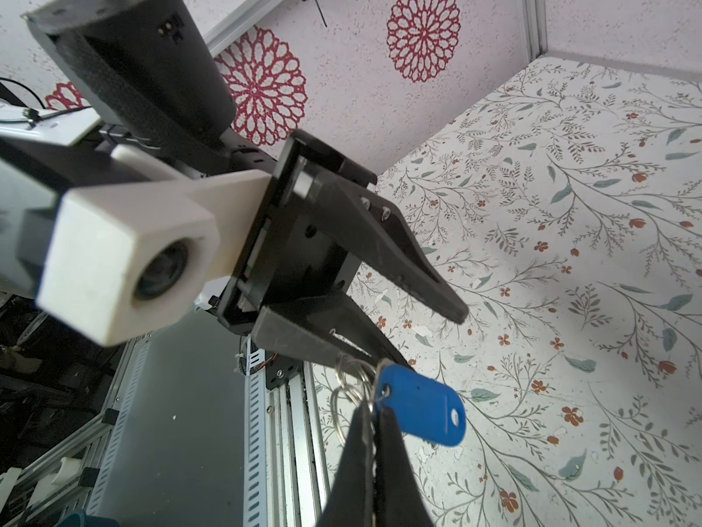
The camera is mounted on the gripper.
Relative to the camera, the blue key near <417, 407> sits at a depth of 11.4 centimeters.
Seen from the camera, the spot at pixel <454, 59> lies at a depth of 65.0 centimeters.
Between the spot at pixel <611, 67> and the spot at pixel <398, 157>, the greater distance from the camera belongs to the spot at pixel <398, 157>.
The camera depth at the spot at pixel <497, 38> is 64.1 centimeters.
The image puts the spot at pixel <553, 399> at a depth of 28.5 centimeters.
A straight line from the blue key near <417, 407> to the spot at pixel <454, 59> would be 75.9 centimeters long.
